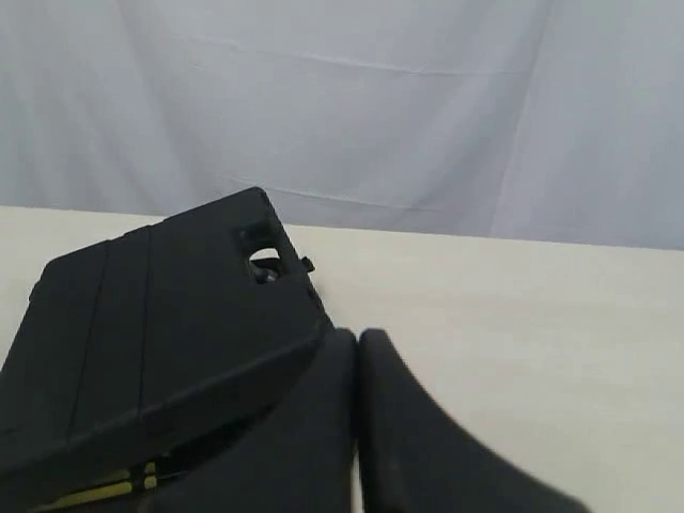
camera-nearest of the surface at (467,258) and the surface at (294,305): The surface at (294,305).
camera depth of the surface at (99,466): 11.2 inches.
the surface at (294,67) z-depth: 29.0 inches.
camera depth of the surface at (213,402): 11.5 inches.
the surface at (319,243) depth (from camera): 25.8 inches.
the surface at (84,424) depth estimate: 11.1 inches.
